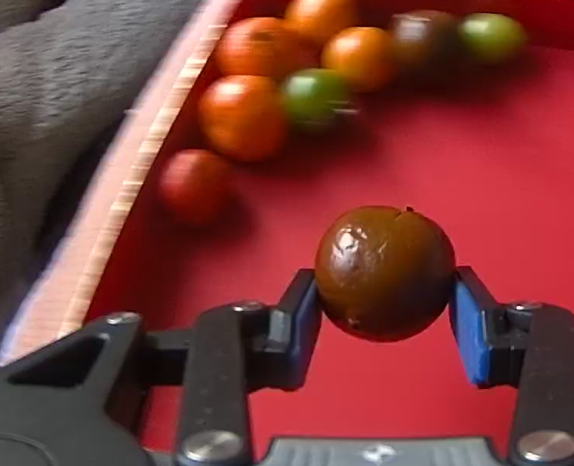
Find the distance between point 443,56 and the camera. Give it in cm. 24.4
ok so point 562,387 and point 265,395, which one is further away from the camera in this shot point 265,395
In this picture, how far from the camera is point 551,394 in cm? 7.3
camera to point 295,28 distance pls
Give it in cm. 27.2
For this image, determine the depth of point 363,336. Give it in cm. 13.5
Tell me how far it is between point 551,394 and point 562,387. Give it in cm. 0.3
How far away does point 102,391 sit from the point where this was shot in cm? 8.2
